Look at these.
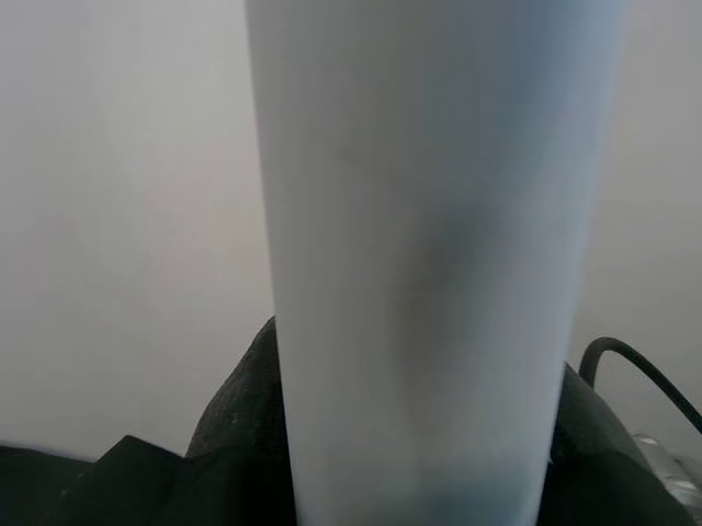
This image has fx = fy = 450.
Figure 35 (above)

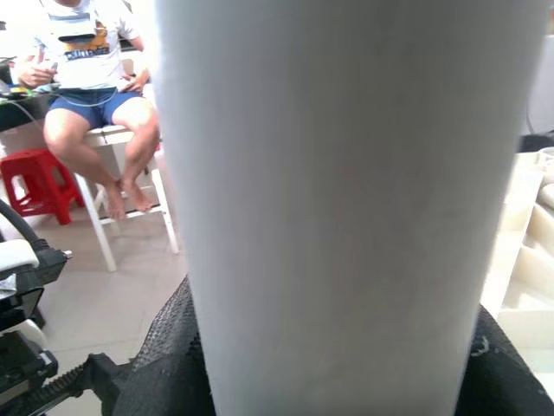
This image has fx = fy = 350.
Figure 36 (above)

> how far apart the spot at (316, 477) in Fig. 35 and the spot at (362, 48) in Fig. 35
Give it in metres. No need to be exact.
Approximately 0.06 m.
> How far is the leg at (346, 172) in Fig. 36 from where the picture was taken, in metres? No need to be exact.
Approximately 0.05 m.
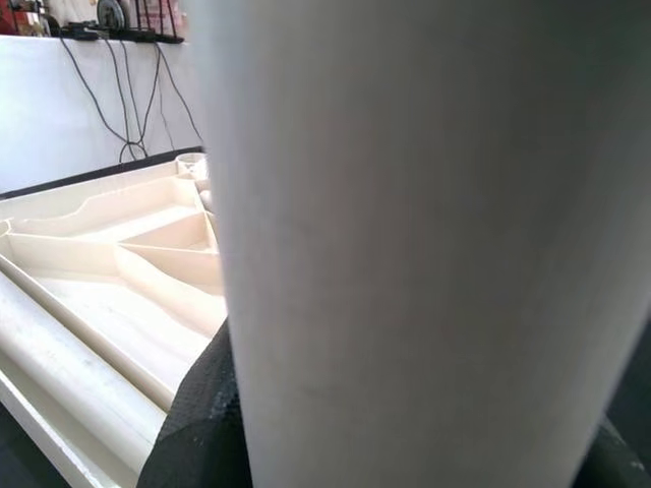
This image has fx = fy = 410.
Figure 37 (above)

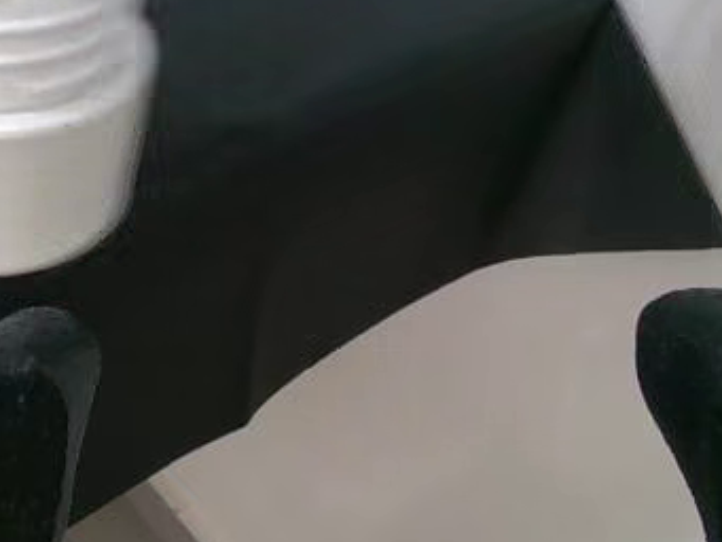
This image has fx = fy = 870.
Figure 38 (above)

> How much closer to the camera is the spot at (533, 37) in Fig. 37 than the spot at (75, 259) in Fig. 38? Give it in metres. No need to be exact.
0.17 m.
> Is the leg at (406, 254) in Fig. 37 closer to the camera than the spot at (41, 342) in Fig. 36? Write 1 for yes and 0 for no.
1
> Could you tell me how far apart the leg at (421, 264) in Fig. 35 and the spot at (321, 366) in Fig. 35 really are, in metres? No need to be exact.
Approximately 0.02 m.
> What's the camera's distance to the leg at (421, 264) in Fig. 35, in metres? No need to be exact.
Approximately 0.05 m.
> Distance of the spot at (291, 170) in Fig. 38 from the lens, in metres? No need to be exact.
Approximately 0.26 m.
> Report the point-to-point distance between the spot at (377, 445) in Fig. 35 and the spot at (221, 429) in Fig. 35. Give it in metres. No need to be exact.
Approximately 0.02 m.
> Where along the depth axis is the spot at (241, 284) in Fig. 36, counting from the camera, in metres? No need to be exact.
Approximately 0.06 m.
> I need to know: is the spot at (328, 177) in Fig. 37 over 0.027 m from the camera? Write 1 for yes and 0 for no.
1
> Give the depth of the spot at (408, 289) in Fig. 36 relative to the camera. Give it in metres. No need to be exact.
Approximately 0.05 m.
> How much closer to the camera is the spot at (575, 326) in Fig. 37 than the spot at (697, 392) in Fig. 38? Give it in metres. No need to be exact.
0.03 m.
